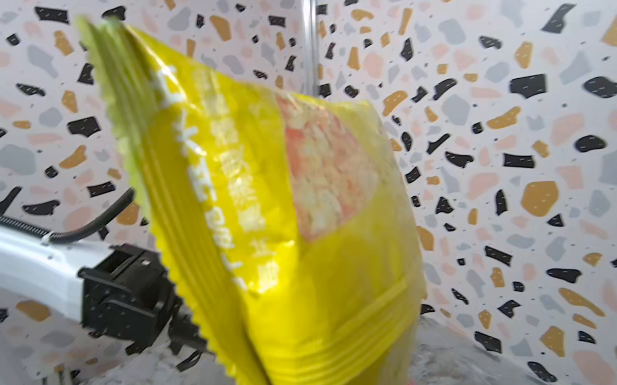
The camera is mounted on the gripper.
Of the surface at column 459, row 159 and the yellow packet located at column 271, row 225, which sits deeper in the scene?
The surface at column 459, row 159.
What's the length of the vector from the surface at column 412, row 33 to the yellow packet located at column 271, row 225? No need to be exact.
About 79 cm.
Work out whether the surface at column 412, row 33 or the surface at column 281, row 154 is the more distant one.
The surface at column 412, row 33 lies farther out.
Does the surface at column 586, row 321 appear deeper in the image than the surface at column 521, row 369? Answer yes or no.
No.
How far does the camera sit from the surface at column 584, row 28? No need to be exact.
I'd say 54 cm.
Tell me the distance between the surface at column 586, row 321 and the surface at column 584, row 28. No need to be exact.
45 cm
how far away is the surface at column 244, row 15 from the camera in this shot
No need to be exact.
It's roughly 83 cm from the lens.
